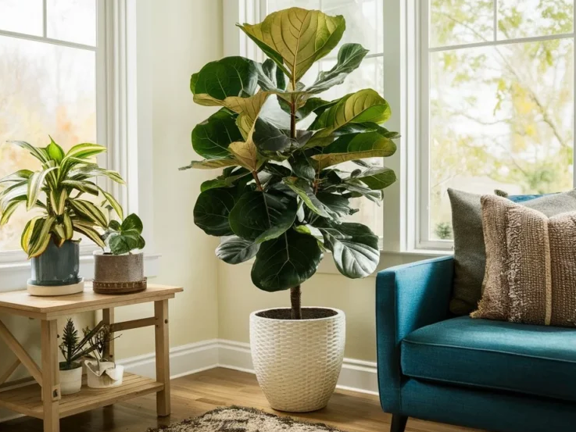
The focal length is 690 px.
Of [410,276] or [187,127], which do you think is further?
[187,127]

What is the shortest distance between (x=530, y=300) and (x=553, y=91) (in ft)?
3.54

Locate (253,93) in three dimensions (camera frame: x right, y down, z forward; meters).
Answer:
(-0.15, -0.52, 2.94)

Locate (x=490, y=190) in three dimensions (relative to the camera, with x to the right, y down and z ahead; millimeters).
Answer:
(934, -119, 3180)

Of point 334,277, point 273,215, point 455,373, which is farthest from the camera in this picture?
point 334,277

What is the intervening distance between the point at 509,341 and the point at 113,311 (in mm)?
1814

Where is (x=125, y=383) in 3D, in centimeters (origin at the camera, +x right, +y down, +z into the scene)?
(-68, 71, 292)

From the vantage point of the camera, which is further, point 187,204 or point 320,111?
point 187,204

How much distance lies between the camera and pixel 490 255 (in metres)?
2.60

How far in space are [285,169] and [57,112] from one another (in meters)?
1.14

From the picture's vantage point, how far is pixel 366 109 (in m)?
2.75

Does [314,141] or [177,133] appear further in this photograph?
[177,133]

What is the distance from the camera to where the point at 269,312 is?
3241 mm

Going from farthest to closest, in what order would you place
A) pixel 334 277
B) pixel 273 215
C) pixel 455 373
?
pixel 334 277, pixel 273 215, pixel 455 373

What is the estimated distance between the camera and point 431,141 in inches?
132

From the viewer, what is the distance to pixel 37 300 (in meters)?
2.65

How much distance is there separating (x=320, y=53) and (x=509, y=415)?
1.53 meters

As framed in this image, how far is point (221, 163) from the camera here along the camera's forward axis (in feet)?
9.37

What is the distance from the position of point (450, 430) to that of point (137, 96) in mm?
2143

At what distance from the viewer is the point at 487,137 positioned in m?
3.19

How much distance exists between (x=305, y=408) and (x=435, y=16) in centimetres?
195

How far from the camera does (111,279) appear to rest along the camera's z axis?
9.27 feet

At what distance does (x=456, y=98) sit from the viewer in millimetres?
3286
